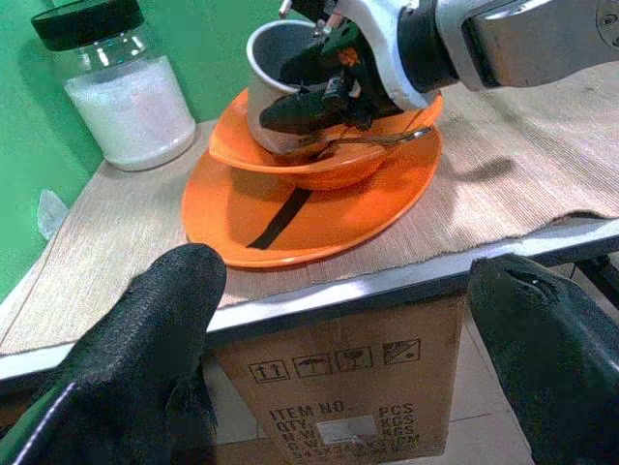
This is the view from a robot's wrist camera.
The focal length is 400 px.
Prompt: So how far away from us is the plate at 232,209 in this picture?
Response: 0.327 m

Prompt: So how far away from us is the point at 276,53 in this picture?
Response: 0.315 m

Prompt: So how far away from us is the cup at 280,87 in this picture?
Response: 0.274 m

Prompt: So how far away from us is the bowl at 319,163 in this picture?
Response: 0.273 m

Prompt: So how far away from us is the spoon at 382,139 in this picture?
Response: 0.263 m

